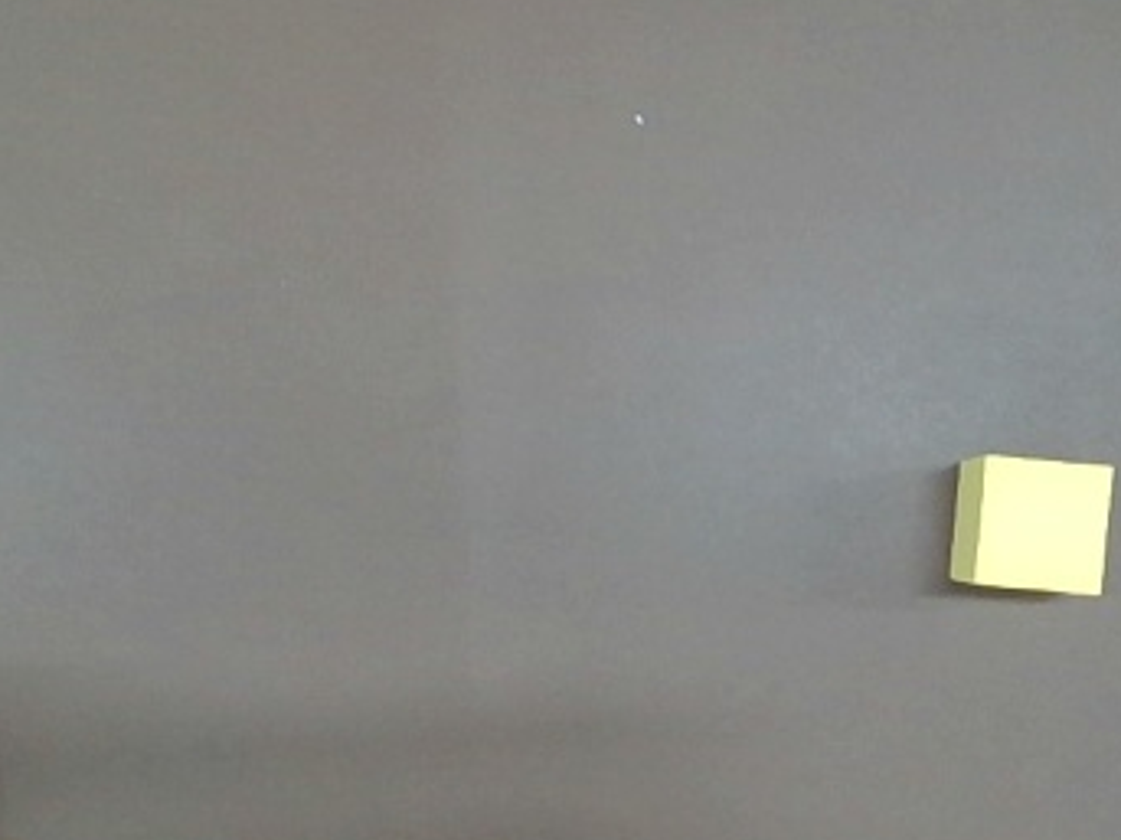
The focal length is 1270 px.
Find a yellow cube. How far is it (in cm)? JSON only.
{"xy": [1034, 514], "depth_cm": 60.1}
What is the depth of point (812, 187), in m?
0.663
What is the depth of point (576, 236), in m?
0.669
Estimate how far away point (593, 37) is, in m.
0.668
